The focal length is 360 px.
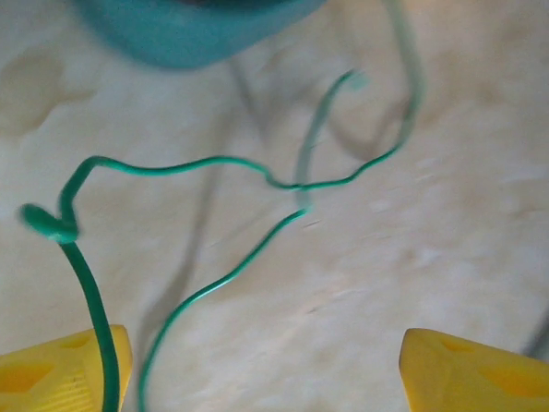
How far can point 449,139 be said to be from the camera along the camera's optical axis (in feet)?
0.782

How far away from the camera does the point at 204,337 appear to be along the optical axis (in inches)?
6.20

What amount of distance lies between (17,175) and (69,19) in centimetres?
7.0

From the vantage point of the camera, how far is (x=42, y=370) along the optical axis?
6.8 cm

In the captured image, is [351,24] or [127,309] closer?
[127,309]

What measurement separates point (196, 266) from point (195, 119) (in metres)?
0.068

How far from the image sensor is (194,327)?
0.513 feet

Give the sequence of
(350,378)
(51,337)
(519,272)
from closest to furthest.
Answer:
(51,337) < (350,378) < (519,272)

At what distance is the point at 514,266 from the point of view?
0.249 metres

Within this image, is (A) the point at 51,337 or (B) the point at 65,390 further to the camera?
(A) the point at 51,337

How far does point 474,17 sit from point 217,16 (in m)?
0.233

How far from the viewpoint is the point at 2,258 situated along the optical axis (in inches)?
5.13

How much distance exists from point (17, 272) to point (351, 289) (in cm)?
15.1

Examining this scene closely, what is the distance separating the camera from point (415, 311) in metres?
0.209

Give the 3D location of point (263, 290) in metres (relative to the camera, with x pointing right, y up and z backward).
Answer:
(-0.005, -0.040, -0.172)

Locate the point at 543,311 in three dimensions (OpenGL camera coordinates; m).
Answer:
(0.188, -0.074, -0.256)

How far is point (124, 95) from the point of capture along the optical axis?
156mm
